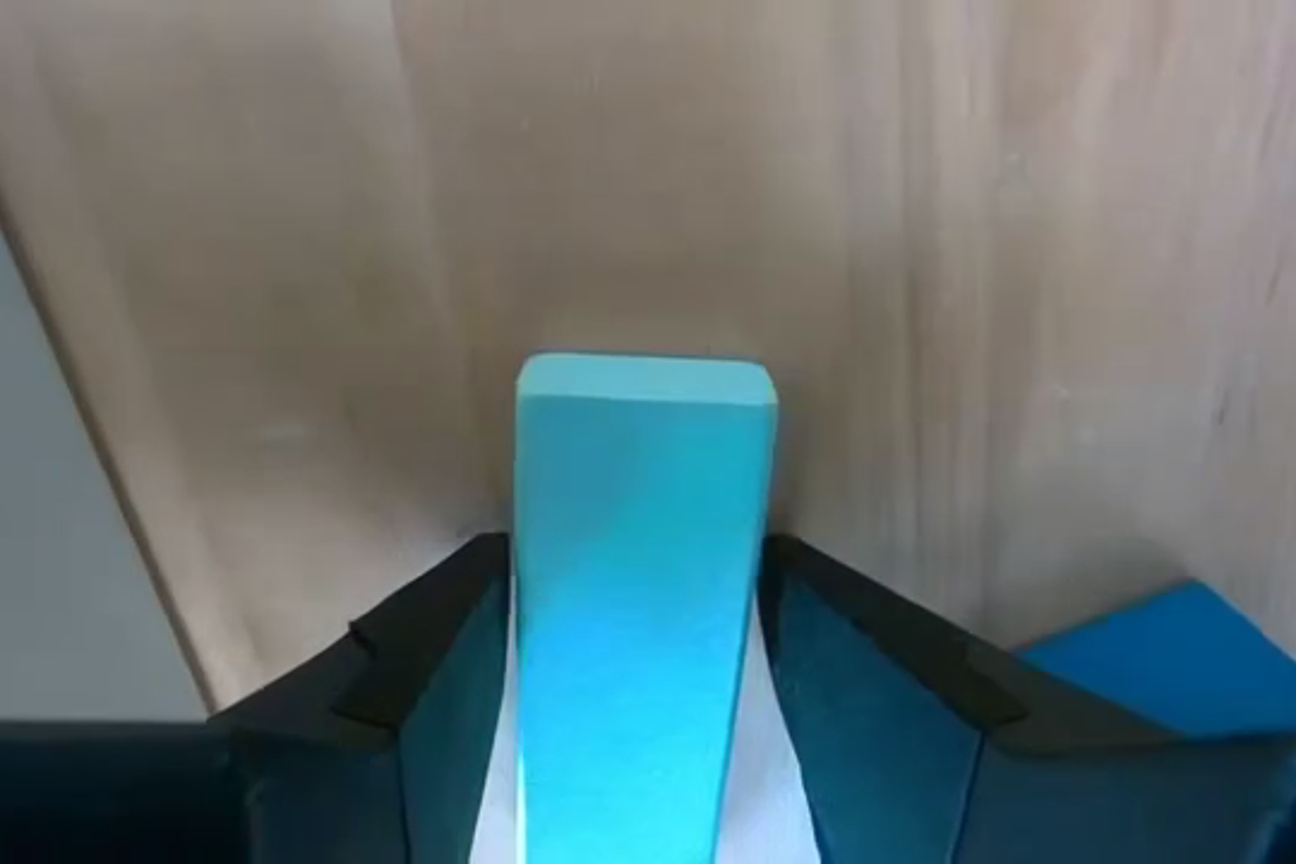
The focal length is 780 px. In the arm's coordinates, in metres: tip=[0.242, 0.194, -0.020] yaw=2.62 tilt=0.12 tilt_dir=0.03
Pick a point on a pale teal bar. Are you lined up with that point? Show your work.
Pale teal bar: pixel (642, 598)
Going straight down, the gripper lands at: (649, 575)
Gap right in the image ≈ -0.001 m
Gap up in the image ≈ 0.005 m (measured parallel to the ground, though from here the point appears below the landing spot)
Image right, in the arm's axes = (cos(yaw), sin(yaw)) = (cos(2.62), sin(2.62)) = (-0.867, 0.498)
Image up, in the arm's axes = (-sin(yaw), cos(yaw)) = (-0.498, -0.867)
Move = gap right × image right + gap up × image up = -0.001 × (-0.867, 0.498) + 0.005 × (-0.498, -0.867) = (-0.002, -0.005) m
New position = tip + move = (0.242, 0.194) + (-0.002, -0.005) = (0.240, 0.189) m
Length of the move = √((-0.002)² + (-0.005)²) = 0.005 m
Lined up (within 0.02 m)? 0.005 < 0.02, so yes
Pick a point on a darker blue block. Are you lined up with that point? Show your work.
Darker blue block: pixel (1148, 668)
Going straight down, the gripper lands at: (649, 575)
Gap right in the image ≈ 0.064 m
Gap up in the image ≈ -0.005 m
Image right, in the arm's axes = (cos(yaw), sin(yaw)) = (cos(2.62), sin(2.62)) = (-0.867, 0.498)
Image up, in the arm's axes = (-sin(yaw), cos(yaw)) = (-0.498, -0.867)
Move = gap right × image right + gap up × image up = 0.064 × (-0.867, 0.498) + (-0.005) × (-0.498, -0.867) = (-0.053, 0.036) m
New position = tip + move = (0.242, 0.194) + (-0.053, 0.036) = (0.189, 0.230) m
Length of the move = √((-0.053)² + 0.036²) = 0.064 m
Lined up (within 0.02 m)? 0.064 ≥ 0.02, so no
